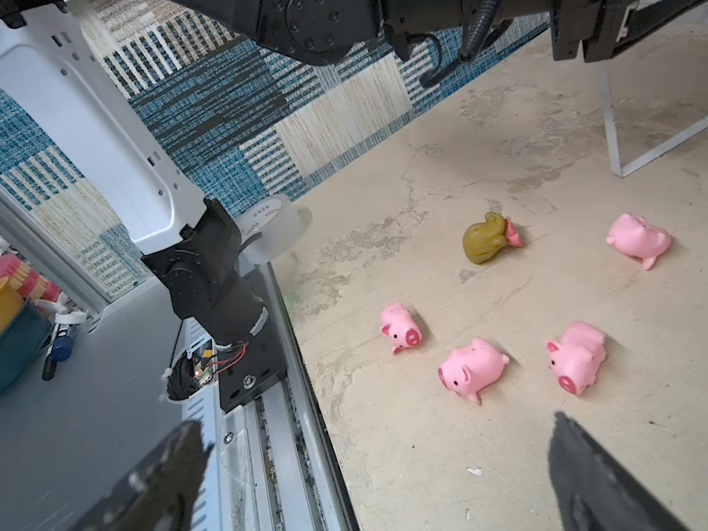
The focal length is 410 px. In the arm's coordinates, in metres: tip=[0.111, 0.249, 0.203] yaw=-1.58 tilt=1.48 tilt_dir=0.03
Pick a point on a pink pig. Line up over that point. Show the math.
Pink pig: pixel (474, 366)
Where the gripper would land: below the picture
Offset right in the picture ≈ 0.007 m
Offset up in the picture ≈ 0.139 m
Picture right, in the arm's axes = (cos(yaw), sin(yaw)) = (cos(-1.58), sin(-1.58)) = (-0.009, -1.000)
Picture up, in the arm's axes = (-sin(yaw), cos(yaw)) = (1.000, -0.009)
Move = offset right * picture right + offset up * picture up = 0.007 * (-0.009, -1.000) + 0.139 * (1.000, -0.009) = (0.139, -0.008) m
Goal = tip + move = (0.111, 0.249) + (0.139, -0.008) = (0.250, 0.241) m
Length of the move = sqrt(0.139^2 + (-0.008)^2) = 0.139 m
Lined up before the move (within 0.02 m)? 0.139 >= 0.02, so no
